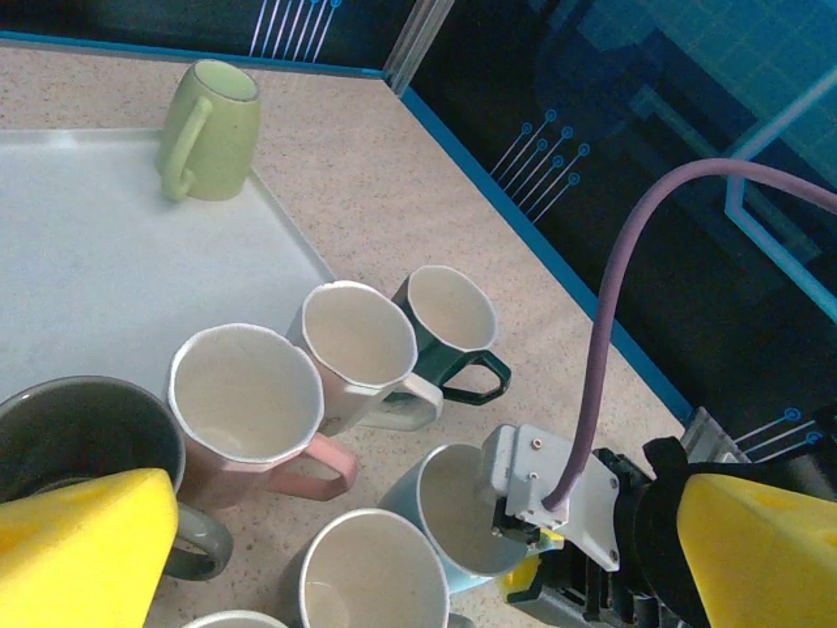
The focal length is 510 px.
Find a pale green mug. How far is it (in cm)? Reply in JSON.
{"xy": [209, 117], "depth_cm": 42.1}
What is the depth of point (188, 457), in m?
0.247
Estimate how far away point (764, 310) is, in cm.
64.2
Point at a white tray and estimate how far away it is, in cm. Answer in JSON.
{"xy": [106, 262], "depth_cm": 39.2}
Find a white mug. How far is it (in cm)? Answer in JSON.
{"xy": [366, 577], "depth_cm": 30.4}
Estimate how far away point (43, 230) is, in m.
0.382
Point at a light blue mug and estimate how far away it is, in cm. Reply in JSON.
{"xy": [440, 522], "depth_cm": 34.2}
